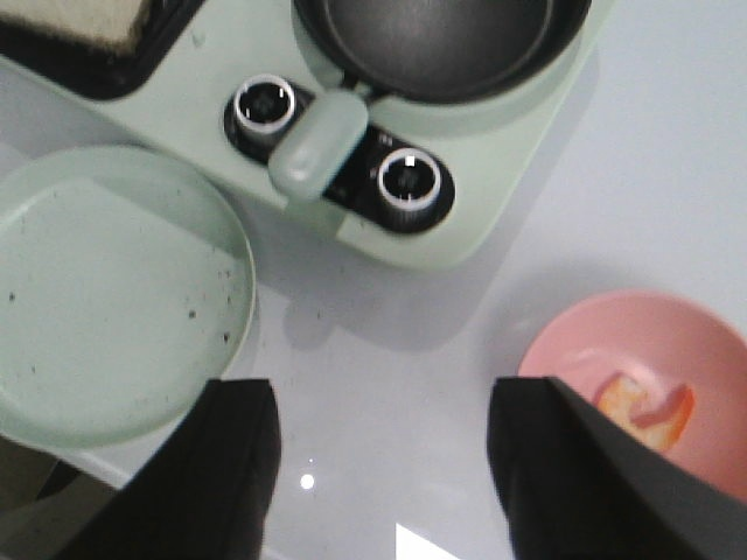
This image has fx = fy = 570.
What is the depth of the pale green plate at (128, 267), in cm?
33.7
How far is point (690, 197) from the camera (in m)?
0.370
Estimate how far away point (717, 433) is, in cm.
31.1
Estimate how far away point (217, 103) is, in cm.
31.6
